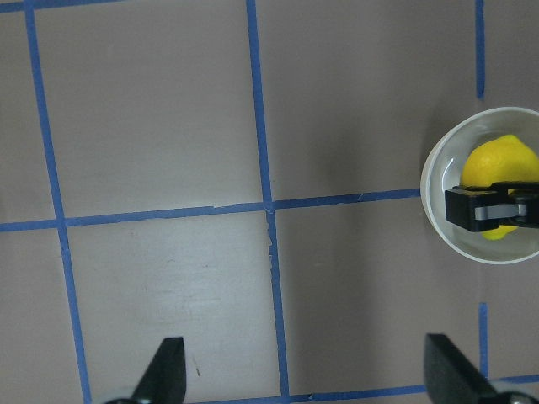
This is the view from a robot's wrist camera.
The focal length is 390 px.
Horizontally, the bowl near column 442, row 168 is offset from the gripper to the right.
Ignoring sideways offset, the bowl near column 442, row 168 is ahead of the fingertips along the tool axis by 28.5cm.
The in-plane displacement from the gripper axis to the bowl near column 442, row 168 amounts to 17.5cm right and 6.5cm up.
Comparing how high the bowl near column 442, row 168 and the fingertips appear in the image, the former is higher.
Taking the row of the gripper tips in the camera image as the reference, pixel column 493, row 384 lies below it.
